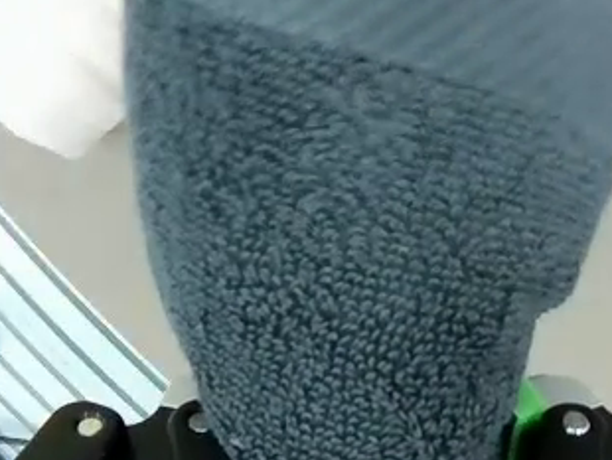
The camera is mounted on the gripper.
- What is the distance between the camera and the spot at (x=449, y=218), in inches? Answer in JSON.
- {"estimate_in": 3.5}
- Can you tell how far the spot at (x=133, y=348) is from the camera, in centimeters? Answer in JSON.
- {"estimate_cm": 35.0}
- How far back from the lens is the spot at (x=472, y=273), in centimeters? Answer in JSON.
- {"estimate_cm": 9.3}
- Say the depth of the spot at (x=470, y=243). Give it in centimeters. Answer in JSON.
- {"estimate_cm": 9.1}
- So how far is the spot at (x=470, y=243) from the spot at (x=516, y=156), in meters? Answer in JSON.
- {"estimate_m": 0.013}
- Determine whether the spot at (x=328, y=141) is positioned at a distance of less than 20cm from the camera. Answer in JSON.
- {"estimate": true}
